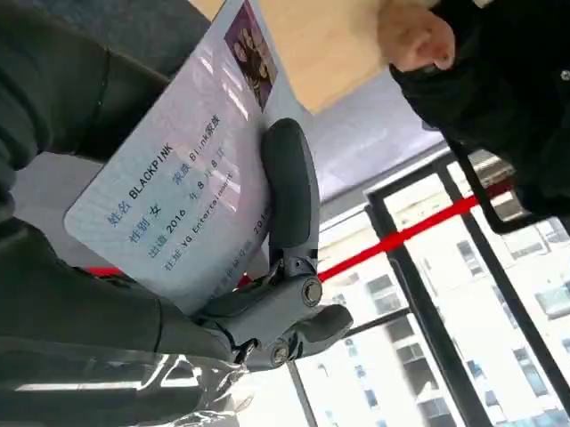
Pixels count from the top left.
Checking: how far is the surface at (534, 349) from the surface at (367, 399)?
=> 144.8 cm.
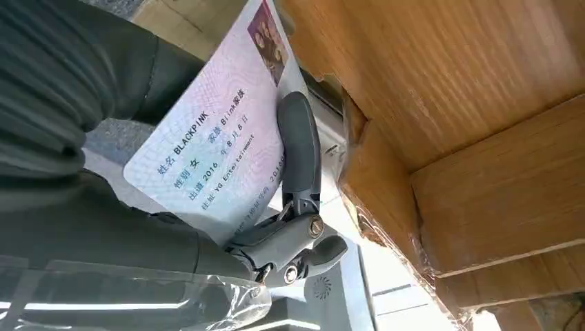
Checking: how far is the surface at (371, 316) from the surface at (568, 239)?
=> 148.5 cm.
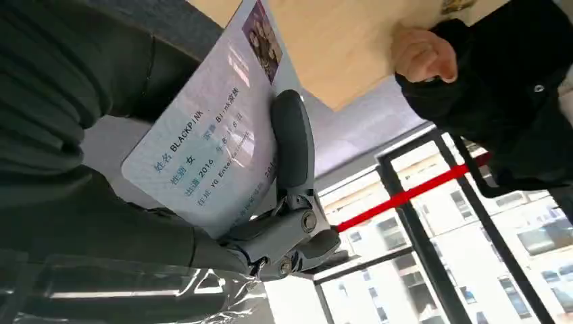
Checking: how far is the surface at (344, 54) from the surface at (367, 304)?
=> 361.8 cm.
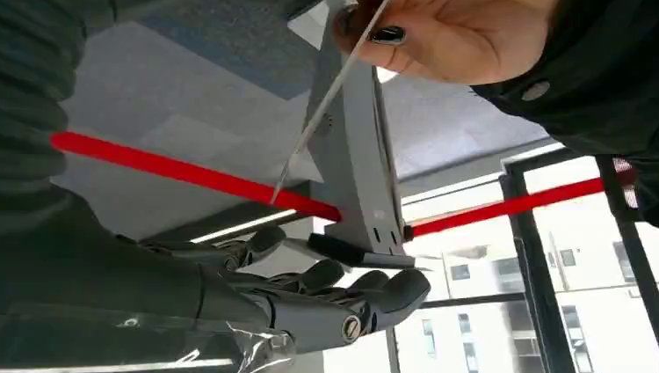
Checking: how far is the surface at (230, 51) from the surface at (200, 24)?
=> 20.0 cm.
